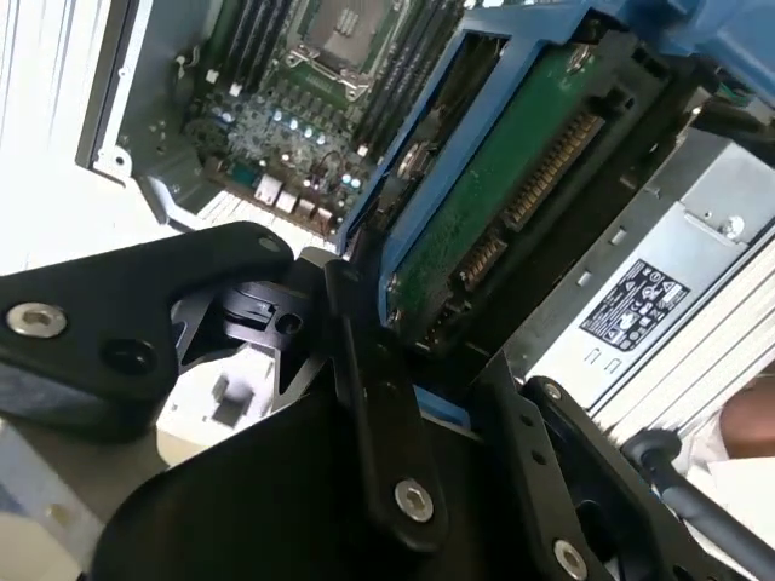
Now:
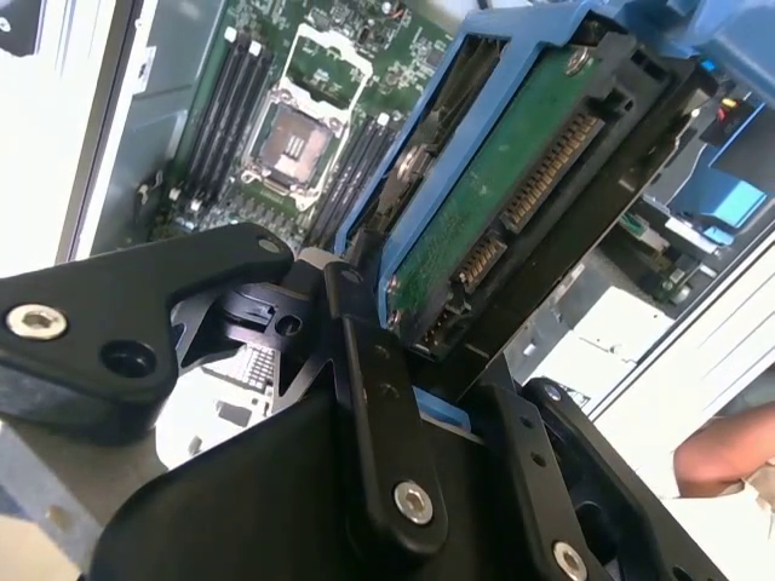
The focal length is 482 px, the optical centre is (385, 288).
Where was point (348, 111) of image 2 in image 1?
out of view
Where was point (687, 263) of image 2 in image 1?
out of view
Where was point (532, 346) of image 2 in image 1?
[621, 232]
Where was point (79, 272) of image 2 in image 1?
on the gripper
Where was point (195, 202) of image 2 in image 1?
[235, 86]
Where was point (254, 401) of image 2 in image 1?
hidden
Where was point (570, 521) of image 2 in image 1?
on the gripper
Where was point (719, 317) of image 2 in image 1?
out of view
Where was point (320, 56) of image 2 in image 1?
out of view
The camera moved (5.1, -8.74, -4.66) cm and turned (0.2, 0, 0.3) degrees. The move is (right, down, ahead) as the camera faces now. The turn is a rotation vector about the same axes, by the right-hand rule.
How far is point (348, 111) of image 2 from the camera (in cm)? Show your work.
Match in image 1: out of view, so can't triangulate
Depth by eye: about 42.4 cm
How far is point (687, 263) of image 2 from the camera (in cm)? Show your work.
Match in image 1: out of view, so can't triangulate
Depth by eye: about 35.8 cm
